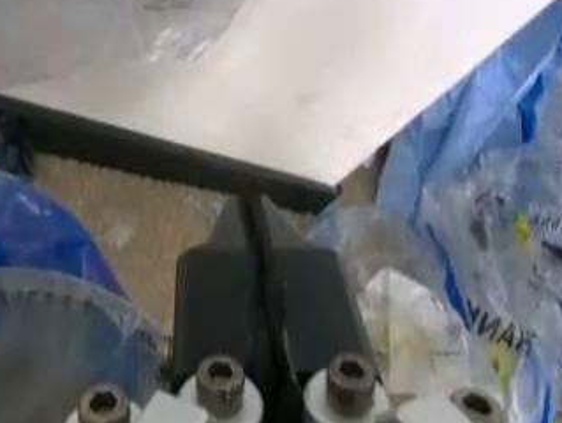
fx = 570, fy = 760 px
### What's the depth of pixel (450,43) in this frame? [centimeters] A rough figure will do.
The camera is 66 cm from pixel (450,43).

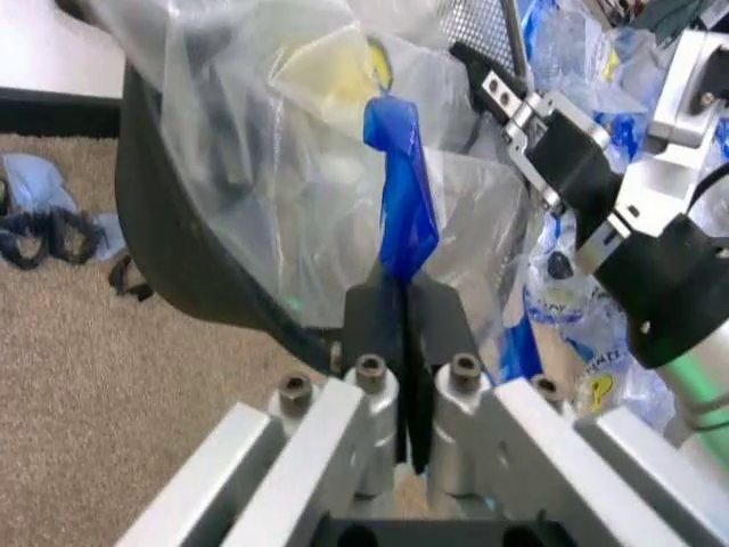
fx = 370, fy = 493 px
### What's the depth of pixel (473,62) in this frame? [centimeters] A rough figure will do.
The camera is 25 cm from pixel (473,62).

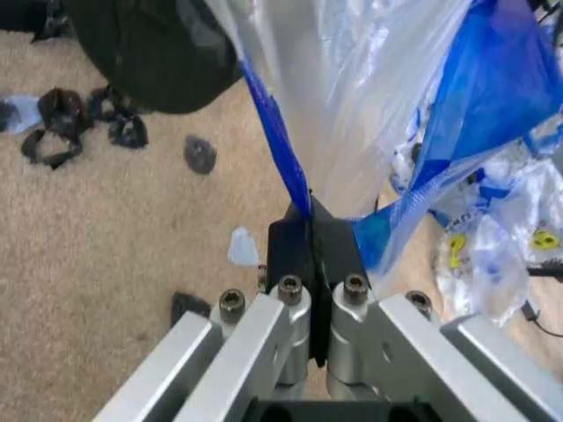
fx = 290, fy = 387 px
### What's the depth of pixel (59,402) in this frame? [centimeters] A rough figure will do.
The camera is 30 cm from pixel (59,402).

